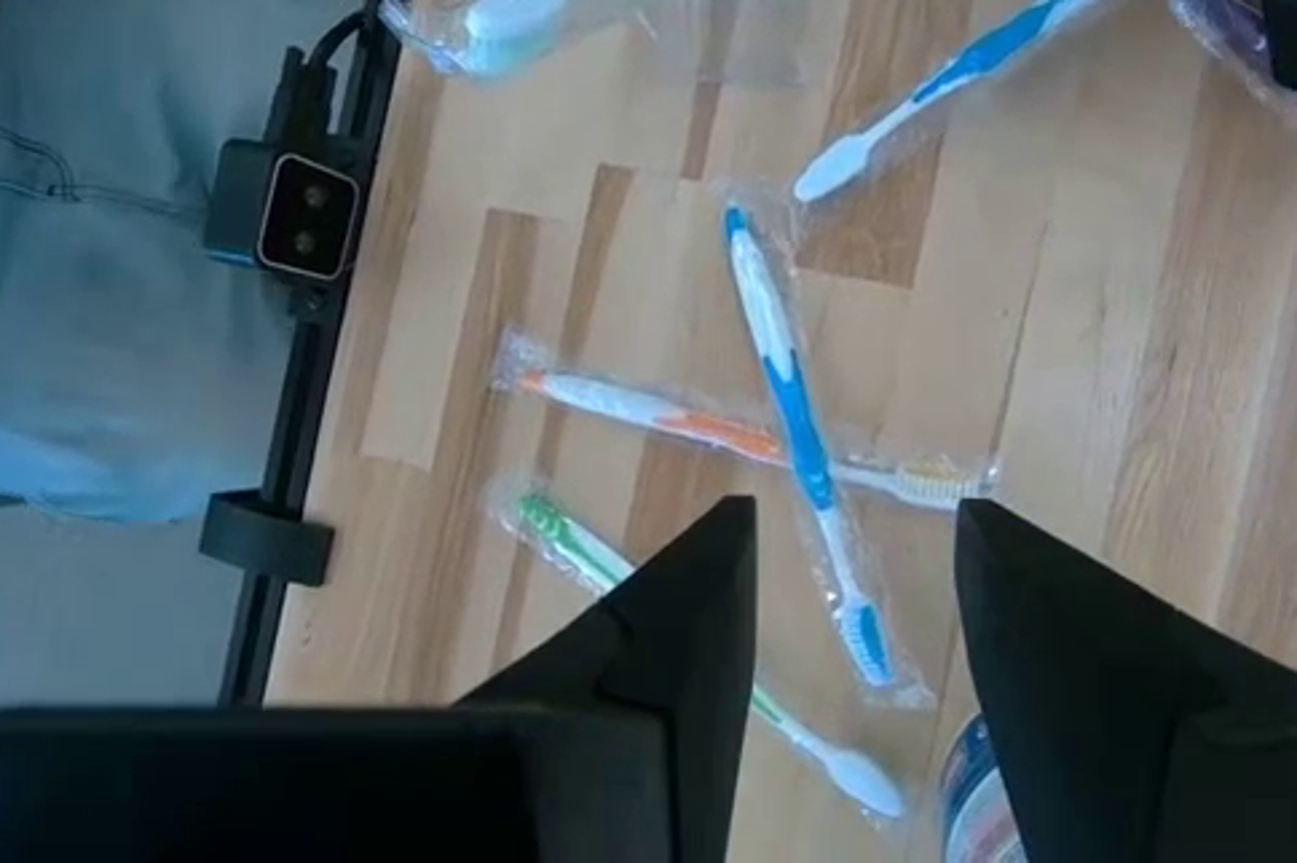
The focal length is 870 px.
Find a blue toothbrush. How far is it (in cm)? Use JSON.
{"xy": [759, 298], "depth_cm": 32.8}
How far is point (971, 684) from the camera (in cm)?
32.2
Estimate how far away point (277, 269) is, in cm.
32.6
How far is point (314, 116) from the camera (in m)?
0.340
